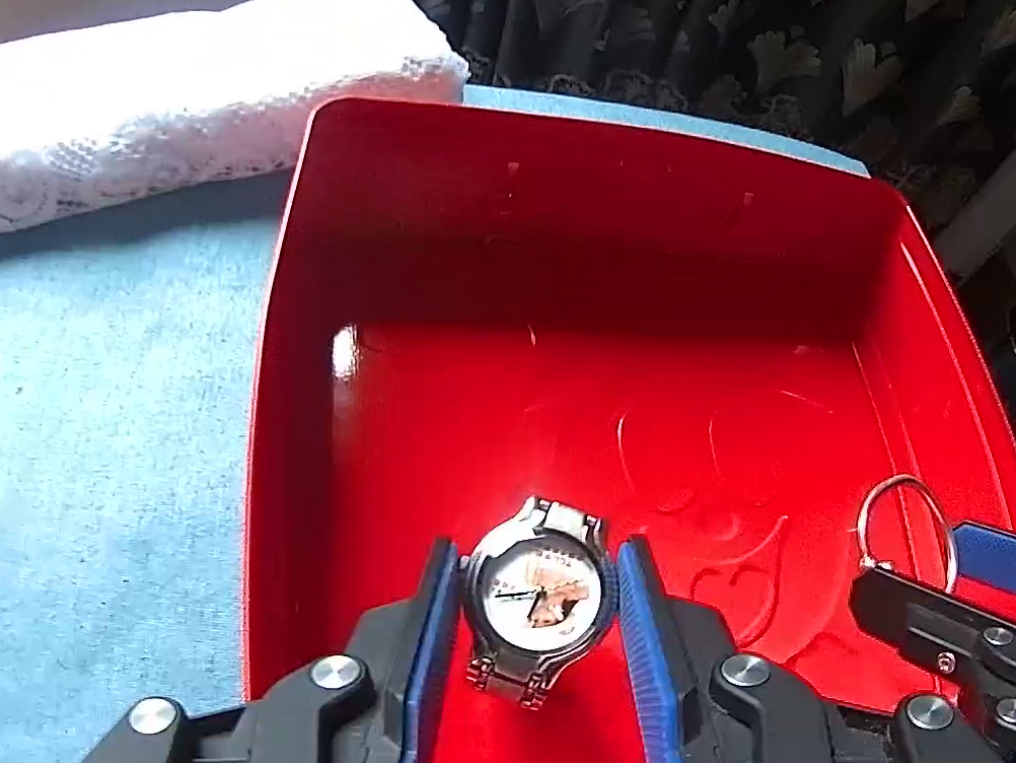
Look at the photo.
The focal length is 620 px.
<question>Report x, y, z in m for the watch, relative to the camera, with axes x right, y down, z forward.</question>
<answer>(0.000, 0.036, 0.113)</answer>
